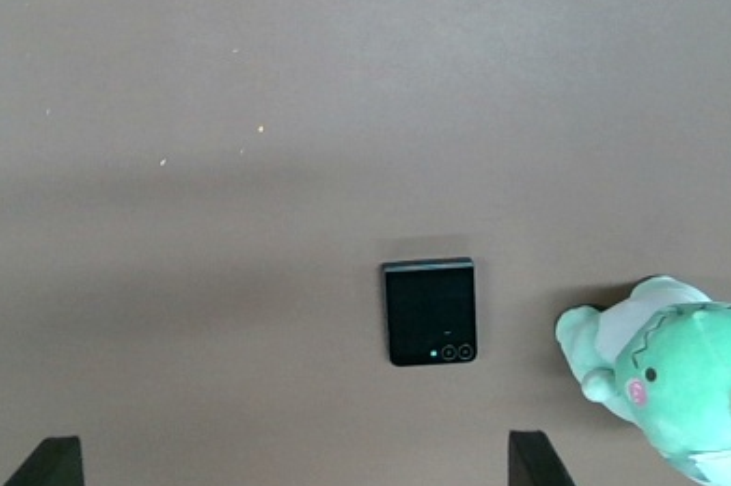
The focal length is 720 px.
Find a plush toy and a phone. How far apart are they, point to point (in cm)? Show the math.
Plush toy: pixel (689, 367), depth ≈ 41.0 cm
Phone: pixel (427, 293), depth ≈ 56.7 cm
Gap across the image ≈ 13.3 cm
Depth gap = 56.7 − 41.0 = 15.7 cm
Distance = √(gap across the image² + depth gap²) = √(13.3² + 15.7²) = 20.6 cm
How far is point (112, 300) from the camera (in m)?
0.584
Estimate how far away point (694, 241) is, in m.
0.567
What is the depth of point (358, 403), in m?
0.592
